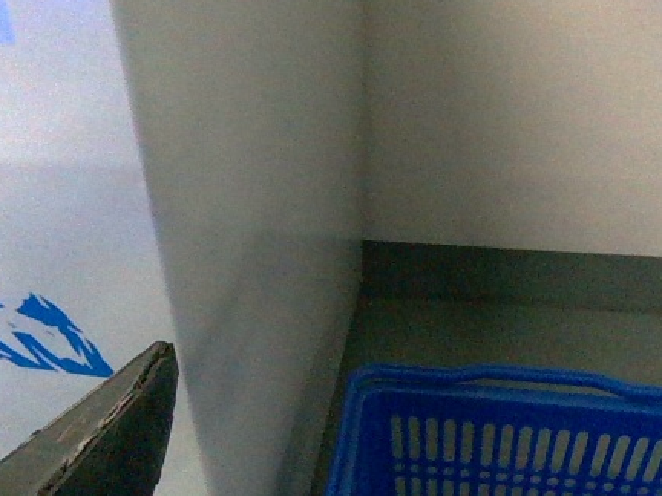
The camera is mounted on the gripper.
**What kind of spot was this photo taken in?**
A dim corner between pale panels

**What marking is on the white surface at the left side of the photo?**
It has a blue, jagged printed graphic on it.

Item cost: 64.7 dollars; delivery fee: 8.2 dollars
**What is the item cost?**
64.7 dollars

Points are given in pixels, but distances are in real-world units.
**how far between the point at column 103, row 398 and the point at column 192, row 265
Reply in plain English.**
It's about 7.3 inches.

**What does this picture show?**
A blue plastic basket sits in a corner beside pale walls or panels, with a dark object poking in at the lower left.

